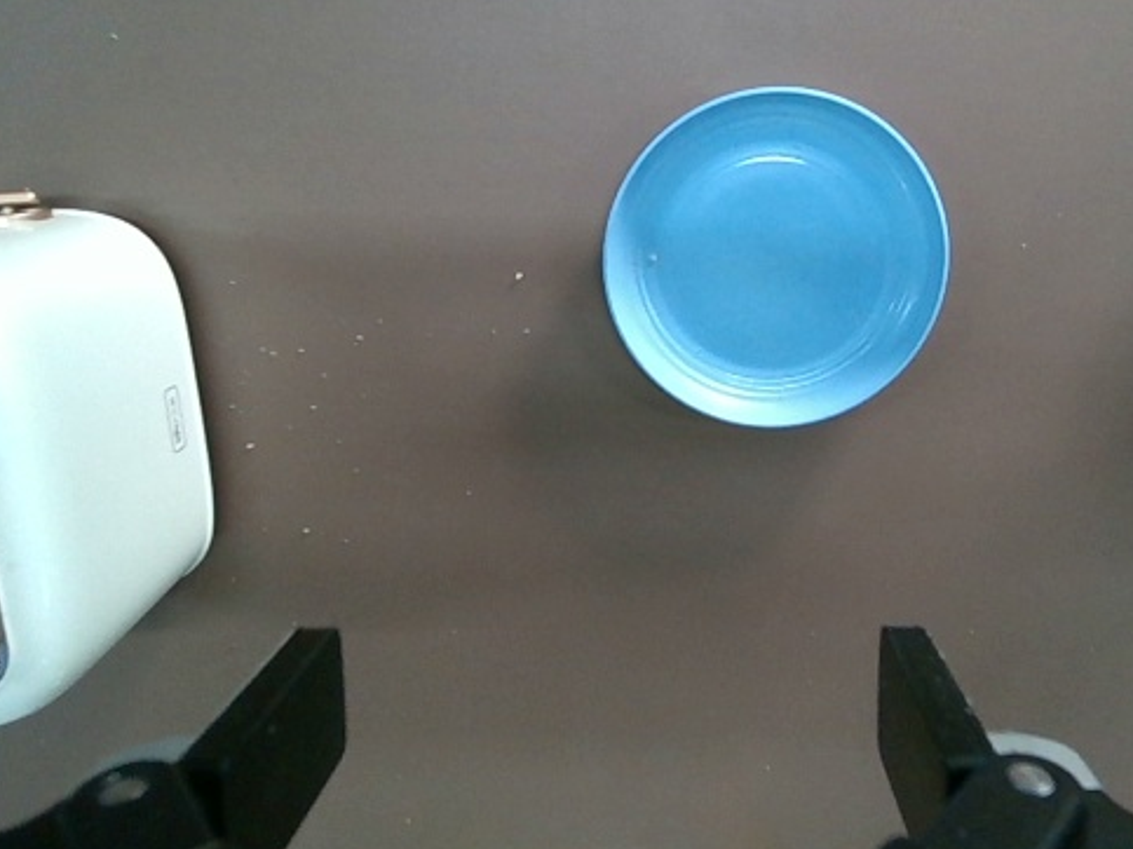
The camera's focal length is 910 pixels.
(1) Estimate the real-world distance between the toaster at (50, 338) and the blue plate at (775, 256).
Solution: About 36.8 cm
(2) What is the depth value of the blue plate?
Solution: About 53.5 cm
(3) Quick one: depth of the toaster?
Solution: About 40.9 cm
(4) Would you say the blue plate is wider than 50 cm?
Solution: No
